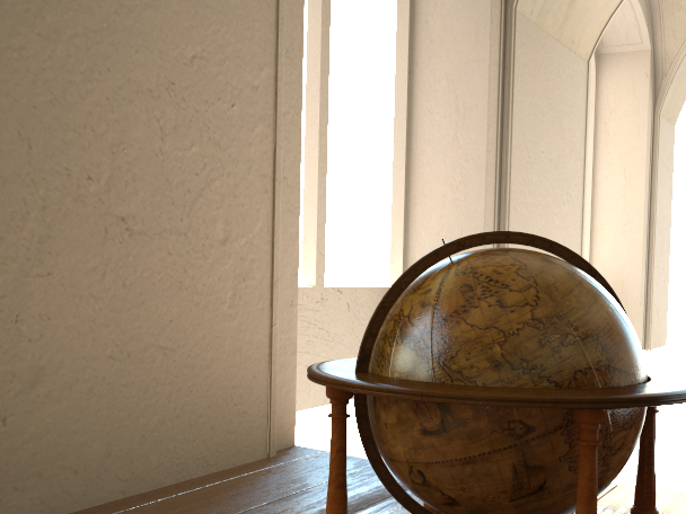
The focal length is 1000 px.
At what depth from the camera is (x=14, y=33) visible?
4.80 metres

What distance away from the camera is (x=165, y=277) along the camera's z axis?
229 inches

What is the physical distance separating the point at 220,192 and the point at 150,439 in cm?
161

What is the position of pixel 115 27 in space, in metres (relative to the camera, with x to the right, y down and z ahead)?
(-1.22, -1.23, 5.44)

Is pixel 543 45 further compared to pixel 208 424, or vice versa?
pixel 543 45

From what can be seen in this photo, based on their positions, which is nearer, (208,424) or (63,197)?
(63,197)

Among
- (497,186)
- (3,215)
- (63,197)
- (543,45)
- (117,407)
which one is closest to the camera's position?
(3,215)

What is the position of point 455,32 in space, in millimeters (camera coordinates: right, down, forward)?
(1199, -2403, 10941)

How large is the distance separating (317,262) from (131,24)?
4.19m

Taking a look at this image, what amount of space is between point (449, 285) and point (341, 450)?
61cm

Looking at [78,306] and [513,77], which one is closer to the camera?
[78,306]

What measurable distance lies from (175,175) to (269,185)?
1.02m

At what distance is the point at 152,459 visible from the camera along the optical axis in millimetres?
5722

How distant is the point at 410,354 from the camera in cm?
299

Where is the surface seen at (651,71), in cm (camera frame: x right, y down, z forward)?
(536, -321, 1781)

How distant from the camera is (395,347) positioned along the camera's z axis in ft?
9.99

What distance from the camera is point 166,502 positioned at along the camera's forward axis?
5.43 m

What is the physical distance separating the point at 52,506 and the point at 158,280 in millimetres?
1431

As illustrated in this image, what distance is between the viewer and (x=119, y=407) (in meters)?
5.46

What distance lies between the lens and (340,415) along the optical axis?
10.1 feet

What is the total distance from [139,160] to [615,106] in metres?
13.9

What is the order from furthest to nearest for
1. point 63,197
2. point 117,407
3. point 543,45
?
point 543,45
point 117,407
point 63,197

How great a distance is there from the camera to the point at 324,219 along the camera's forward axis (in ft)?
31.2
